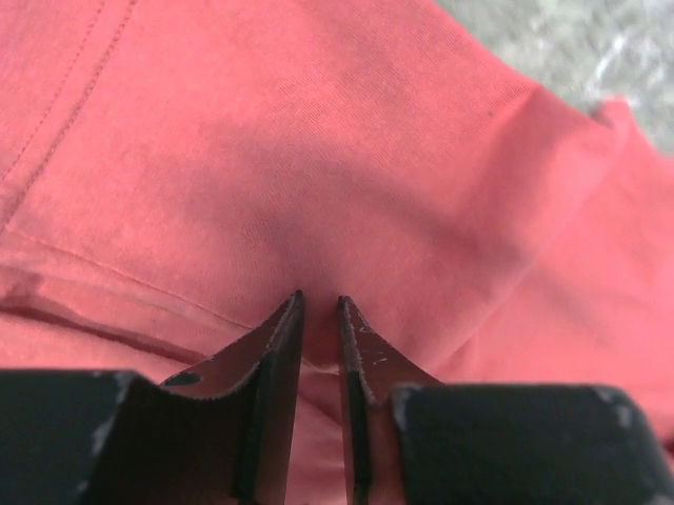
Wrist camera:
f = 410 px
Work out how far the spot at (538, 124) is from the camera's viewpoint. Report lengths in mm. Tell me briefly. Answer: The spot at (538, 124) sits 157 mm from the camera.
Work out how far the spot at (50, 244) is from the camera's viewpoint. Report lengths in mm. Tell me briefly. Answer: The spot at (50, 244) sits 131 mm from the camera.
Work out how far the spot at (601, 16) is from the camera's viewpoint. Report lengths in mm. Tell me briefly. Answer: The spot at (601, 16) sits 153 mm from the camera.
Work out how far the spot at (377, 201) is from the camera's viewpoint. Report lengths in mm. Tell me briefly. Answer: The spot at (377, 201) sits 153 mm from the camera.
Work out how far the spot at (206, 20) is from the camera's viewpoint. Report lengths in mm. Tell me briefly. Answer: The spot at (206, 20) sits 124 mm from the camera.
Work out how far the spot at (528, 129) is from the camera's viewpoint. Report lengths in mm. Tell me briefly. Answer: The spot at (528, 129) sits 158 mm from the camera.
